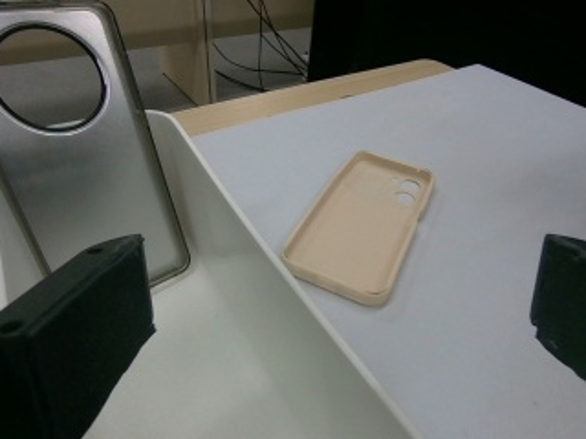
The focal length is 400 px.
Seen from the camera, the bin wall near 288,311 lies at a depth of 16.2 cm.
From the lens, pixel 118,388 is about 20.7 cm away.
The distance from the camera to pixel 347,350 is 13.1 cm.
